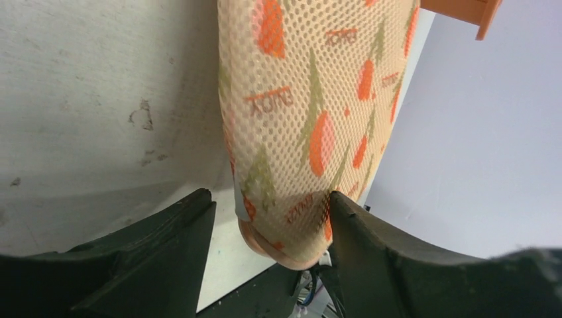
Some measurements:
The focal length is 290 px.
How far into the scene is the point at (78, 189), counting from the camera?
(a) 112 millimetres
(b) 219 millimetres
(a)
Give the 3D distance separating the point at (78, 189) and the point at (369, 297).
(a) 294 millimetres
(b) 69 millimetres
(c) 182 millimetres
(d) 112 millimetres
(d)
How much distance separates the camera from the point at (372, 187)?
(a) 1342 millimetres
(b) 732 millimetres
(b)
